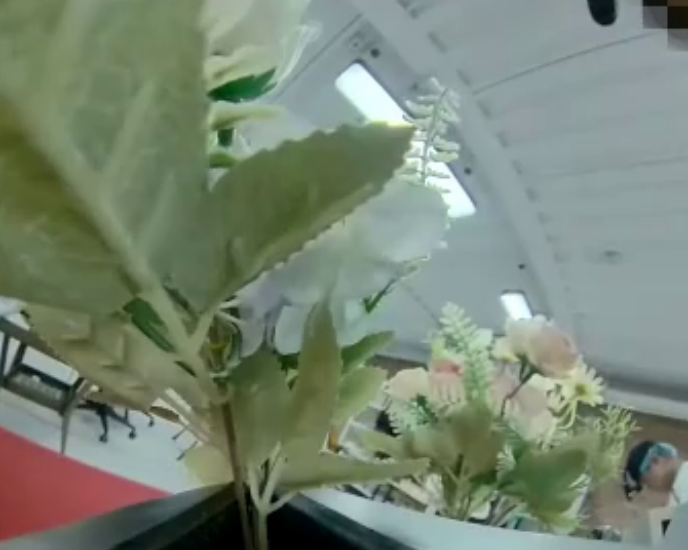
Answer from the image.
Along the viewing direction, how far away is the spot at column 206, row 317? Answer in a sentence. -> Looking through the camera, the spot at column 206, row 317 is about 8.5 cm away.
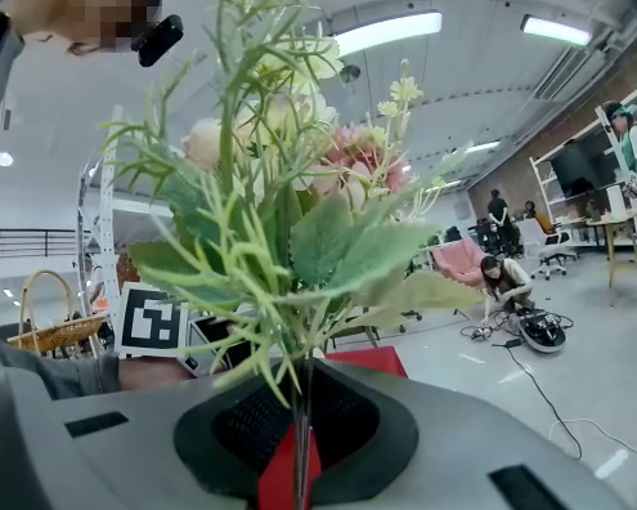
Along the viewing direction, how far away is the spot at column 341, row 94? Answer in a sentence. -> Looking through the camera, the spot at column 341, row 94 is about 197.1 cm away.
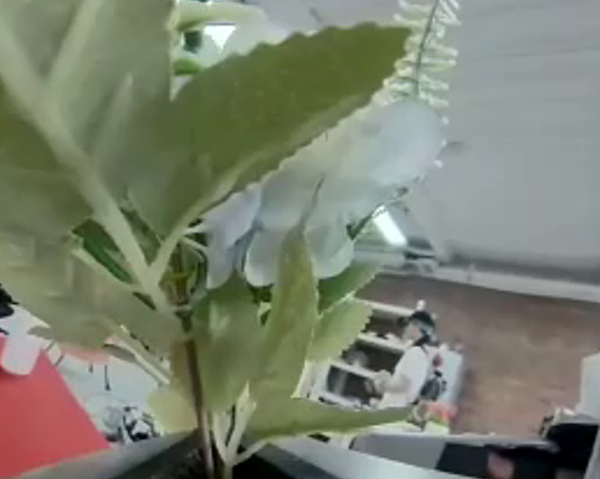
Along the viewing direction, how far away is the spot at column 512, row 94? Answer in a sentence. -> Looking through the camera, the spot at column 512, row 94 is about 219.8 cm away.
